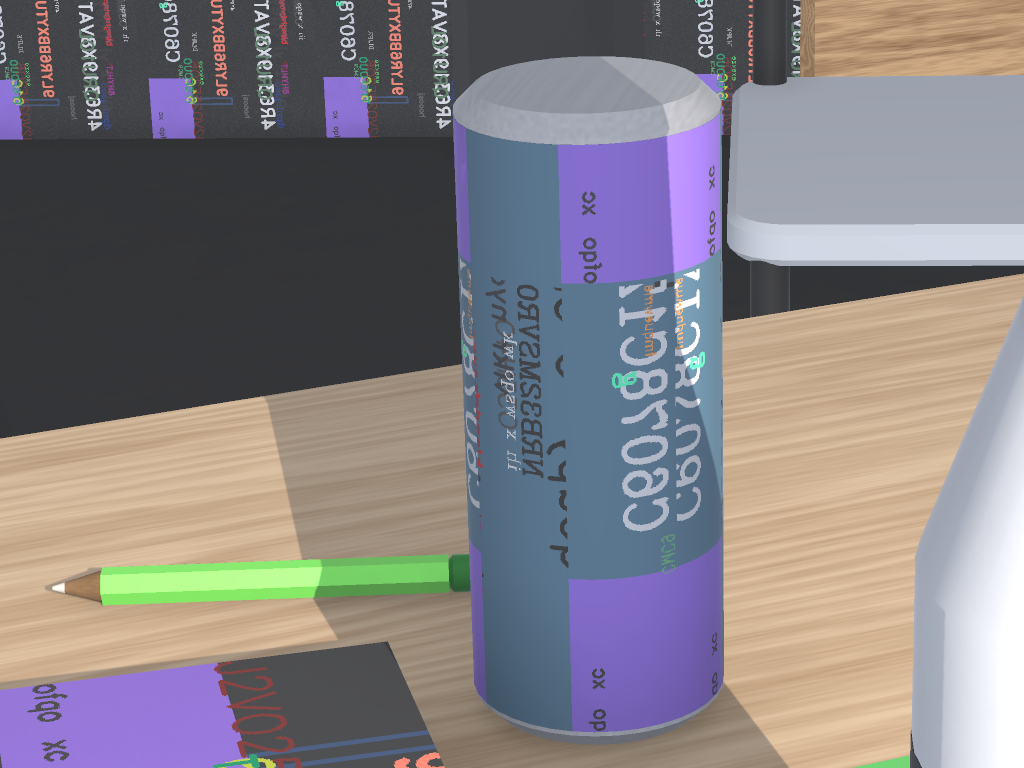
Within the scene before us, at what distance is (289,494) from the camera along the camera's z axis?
726 millimetres

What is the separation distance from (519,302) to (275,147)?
3.396 meters

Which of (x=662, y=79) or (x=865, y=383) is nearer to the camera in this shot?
(x=662, y=79)

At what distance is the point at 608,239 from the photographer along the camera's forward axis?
55.2 centimetres

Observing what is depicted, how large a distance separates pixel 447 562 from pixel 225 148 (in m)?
3.308

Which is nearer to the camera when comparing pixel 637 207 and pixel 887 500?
pixel 637 207

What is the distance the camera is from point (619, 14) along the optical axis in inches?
151.85

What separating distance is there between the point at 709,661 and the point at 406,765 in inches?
3.09

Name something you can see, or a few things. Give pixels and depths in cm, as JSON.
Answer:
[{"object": "pencil", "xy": [273, 580], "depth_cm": 66.2}]

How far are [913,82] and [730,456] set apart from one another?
1641 millimetres

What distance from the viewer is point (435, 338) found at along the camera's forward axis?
3173 millimetres

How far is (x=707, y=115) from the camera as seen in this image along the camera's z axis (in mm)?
558

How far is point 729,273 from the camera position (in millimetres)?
3356

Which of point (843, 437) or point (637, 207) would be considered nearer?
point (637, 207)

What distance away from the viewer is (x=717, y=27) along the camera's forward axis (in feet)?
12.691

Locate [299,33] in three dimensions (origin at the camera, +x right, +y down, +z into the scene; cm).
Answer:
(-28.9, -47.6, 391.9)

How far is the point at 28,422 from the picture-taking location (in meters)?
2.966

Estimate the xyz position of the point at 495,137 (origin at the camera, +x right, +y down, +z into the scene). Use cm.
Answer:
(-0.3, -4.7, 55.2)
